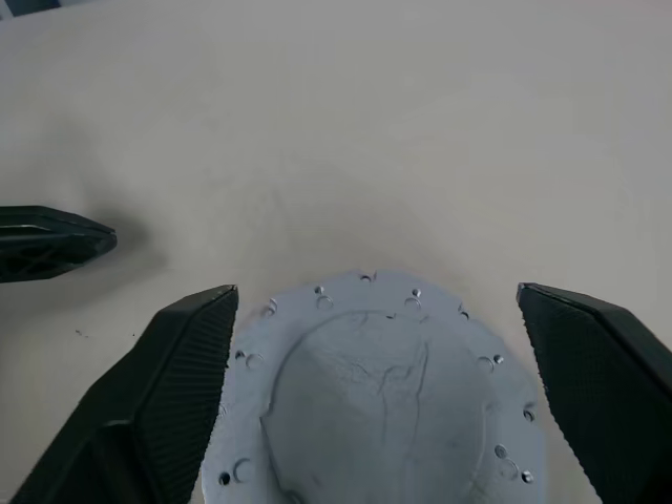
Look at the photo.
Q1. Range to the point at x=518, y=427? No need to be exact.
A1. 0.11 metres

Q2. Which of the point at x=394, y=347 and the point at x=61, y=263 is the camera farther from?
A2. the point at x=61, y=263

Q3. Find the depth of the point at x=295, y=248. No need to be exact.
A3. 0.21 metres

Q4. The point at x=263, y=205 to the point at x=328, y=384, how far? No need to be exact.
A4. 0.13 metres

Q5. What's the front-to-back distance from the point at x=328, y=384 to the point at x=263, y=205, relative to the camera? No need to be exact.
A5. 0.11 metres

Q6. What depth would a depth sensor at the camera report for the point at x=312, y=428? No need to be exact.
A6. 0.11 metres

